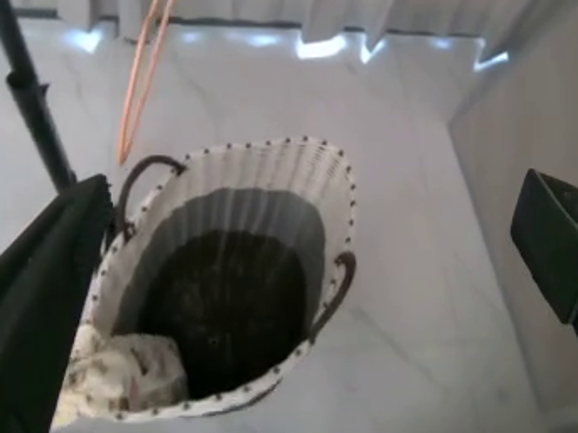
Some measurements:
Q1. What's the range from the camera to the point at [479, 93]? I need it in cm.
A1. I'd estimate 142.7 cm.

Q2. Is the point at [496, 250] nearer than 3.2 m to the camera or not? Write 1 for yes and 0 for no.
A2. 1

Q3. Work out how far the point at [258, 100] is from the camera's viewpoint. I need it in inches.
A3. It's roughly 56.5 in from the lens.

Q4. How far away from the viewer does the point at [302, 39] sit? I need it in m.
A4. Close to 1.534 m.

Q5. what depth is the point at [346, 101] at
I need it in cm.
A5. The camera is 148.5 cm from the point at [346, 101].

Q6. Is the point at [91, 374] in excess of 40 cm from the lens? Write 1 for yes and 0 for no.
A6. 1

